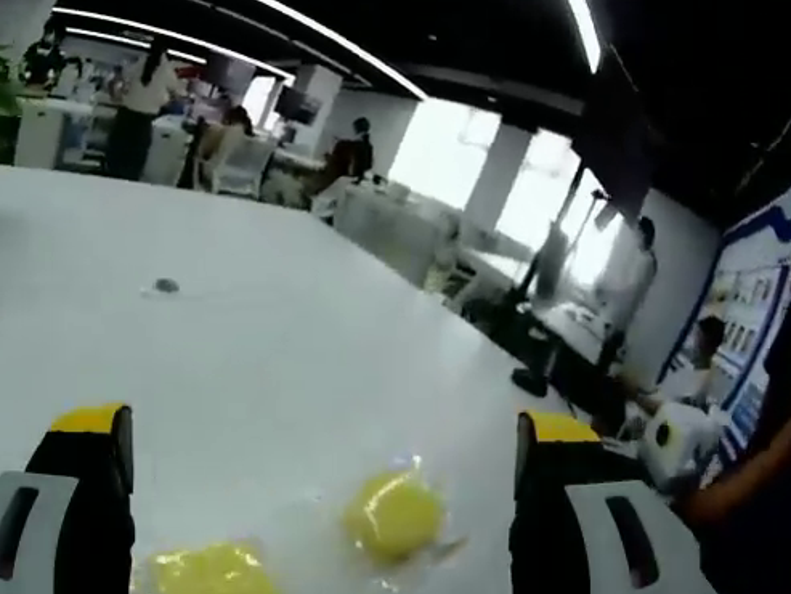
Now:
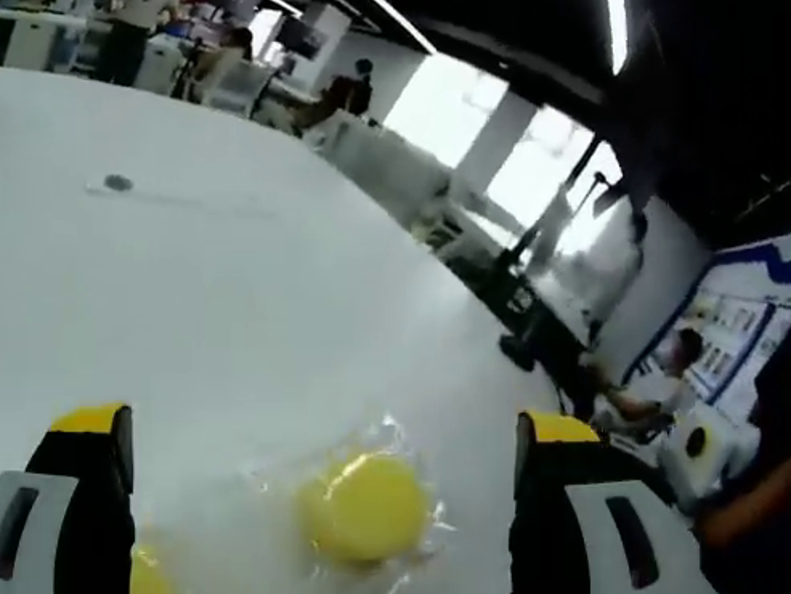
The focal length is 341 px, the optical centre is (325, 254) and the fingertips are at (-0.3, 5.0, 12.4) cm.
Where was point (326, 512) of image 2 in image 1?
[369, 519]
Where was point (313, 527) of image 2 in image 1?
[358, 531]
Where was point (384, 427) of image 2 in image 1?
[410, 459]
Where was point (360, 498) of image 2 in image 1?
[394, 507]
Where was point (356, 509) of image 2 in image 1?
[392, 515]
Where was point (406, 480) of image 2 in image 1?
[426, 494]
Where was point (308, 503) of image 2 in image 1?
[354, 513]
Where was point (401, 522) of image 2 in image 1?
[423, 523]
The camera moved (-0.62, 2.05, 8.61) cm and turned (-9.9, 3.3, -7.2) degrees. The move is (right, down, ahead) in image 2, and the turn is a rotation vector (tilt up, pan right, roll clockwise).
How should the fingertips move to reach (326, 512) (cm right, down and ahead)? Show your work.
Same point in image 1: (369, 519)
Lens distortion: too large to triangulate
Estimated depth ≈ 14.9 cm
Right of the camera ≈ 0.0 cm
Down from the camera ≈ 14.3 cm
From the fingertips = (right, down, depth) − fingertips = (0.0, 14.3, 14.9) − (-0.3, 5.0, 12.4) = (0.3, 9.3, 2.5) cm
If I closed now, would that point be between the fingertips? no
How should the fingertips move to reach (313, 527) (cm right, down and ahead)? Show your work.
Same point in image 1: (358, 531)
Lens distortion: too large to triangulate
Estimated depth ≈ 14.7 cm
Right of the camera ≈ -0.7 cm
Down from the camera ≈ 15.5 cm
From the fingertips = (right, down, depth) − fingertips = (-0.7, 15.5, 14.7) − (-0.3, 5.0, 12.4) = (-0.4, 10.5, 2.3) cm
If I closed now, would that point be between the fingertips? no
